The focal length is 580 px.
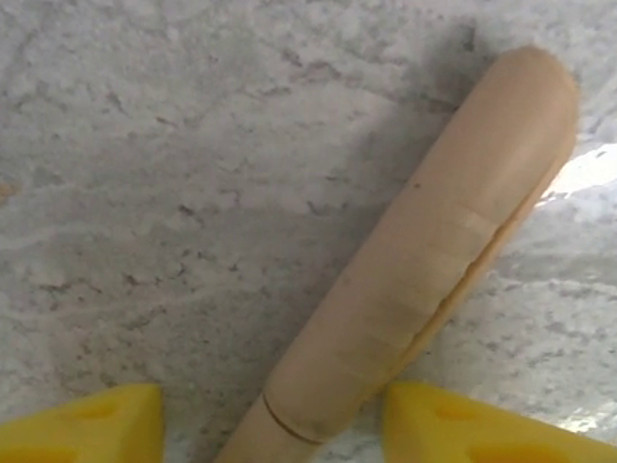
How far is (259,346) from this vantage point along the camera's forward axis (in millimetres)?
89

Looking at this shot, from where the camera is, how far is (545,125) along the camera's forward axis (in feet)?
0.22

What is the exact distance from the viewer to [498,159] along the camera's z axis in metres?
0.07

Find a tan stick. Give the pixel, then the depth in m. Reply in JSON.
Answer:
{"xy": [419, 269], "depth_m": 0.073}

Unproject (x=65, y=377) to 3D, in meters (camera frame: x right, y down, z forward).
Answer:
(-0.038, 0.023, 0.089)

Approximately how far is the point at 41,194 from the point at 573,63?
7.4 centimetres

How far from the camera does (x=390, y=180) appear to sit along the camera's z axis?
3.21 inches

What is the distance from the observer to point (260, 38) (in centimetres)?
7.3

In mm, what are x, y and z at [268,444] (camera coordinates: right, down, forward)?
(-6, 31, 85)

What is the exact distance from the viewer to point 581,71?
0.256ft

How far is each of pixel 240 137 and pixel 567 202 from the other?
0.05 m

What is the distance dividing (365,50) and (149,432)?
6.1cm

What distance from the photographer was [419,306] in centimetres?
7.5

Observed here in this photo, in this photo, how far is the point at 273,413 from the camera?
0.08 meters

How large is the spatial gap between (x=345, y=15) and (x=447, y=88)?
1.7cm
